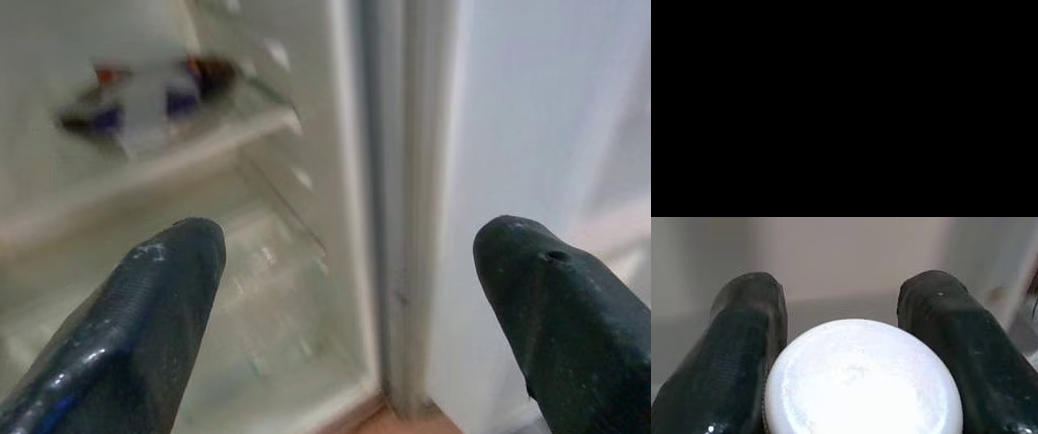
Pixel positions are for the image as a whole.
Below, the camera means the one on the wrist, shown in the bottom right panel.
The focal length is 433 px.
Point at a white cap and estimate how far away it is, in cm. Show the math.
Position in the image: (863, 406)
Opposite edges: (766, 421), (962, 421)
Apparent size = 962 - 766 = 196 px
Actual size ≈ 2.7 cm
Depth = focal length × actual size / apparent size = 433 × 2.7 / 196 = 6.0 cm
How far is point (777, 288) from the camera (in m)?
0.09
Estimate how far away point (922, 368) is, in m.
0.06
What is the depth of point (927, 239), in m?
0.33
